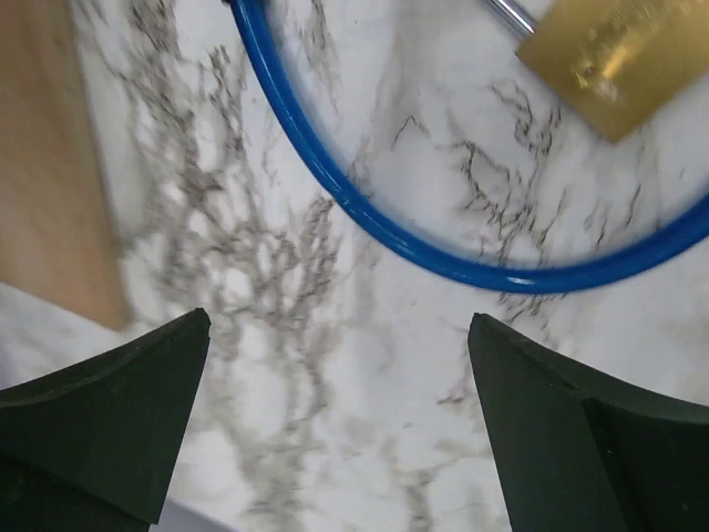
the surface at (216, 130) vs the surface at (677, 108) farther ... the surface at (216, 130)
Euclidean the surface at (546, 93)–the surface at (216, 130) ... 16.6 cm
est. distance the surface at (455, 320) to the surface at (26, 165) ... 30.7 cm
nearer item, the surface at (646, 151) vs the surface at (455, 320) ... the surface at (646, 151)
line length the surface at (646, 151) to the surface at (677, 108) ... 1.7 cm
distance from camera to the surface at (26, 165) ... 29.8 cm
